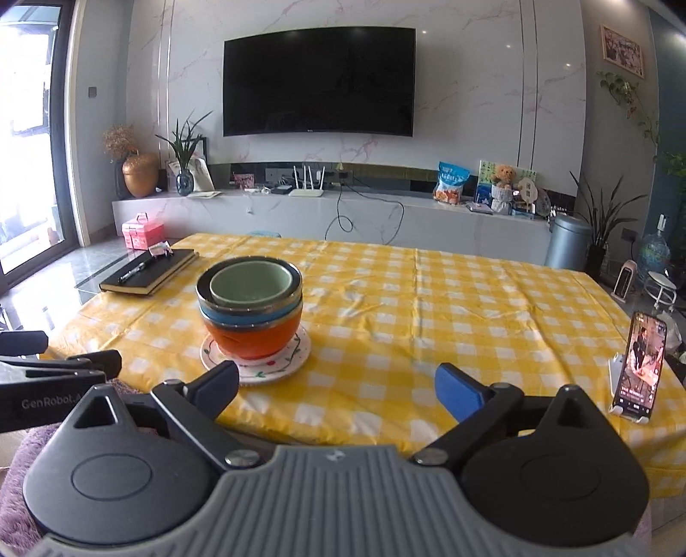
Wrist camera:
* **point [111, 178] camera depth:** 2.133 m.
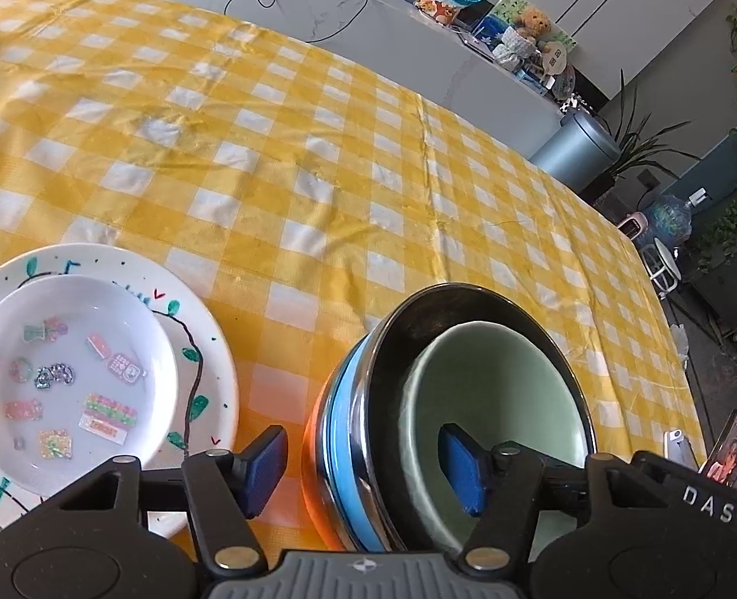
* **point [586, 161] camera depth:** 1.437 m.
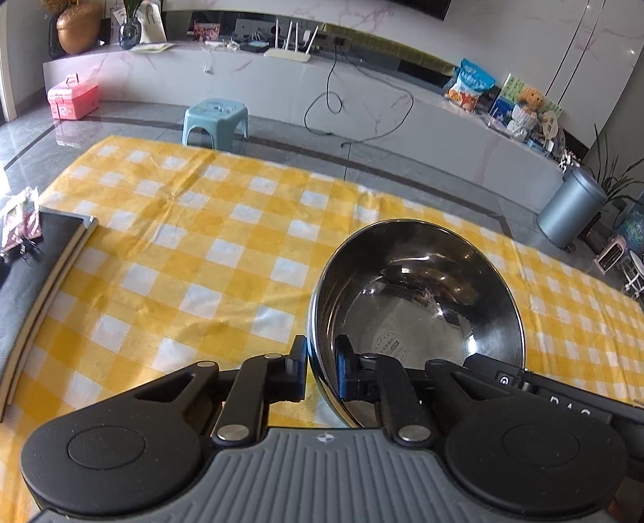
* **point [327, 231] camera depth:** 0.324 m.
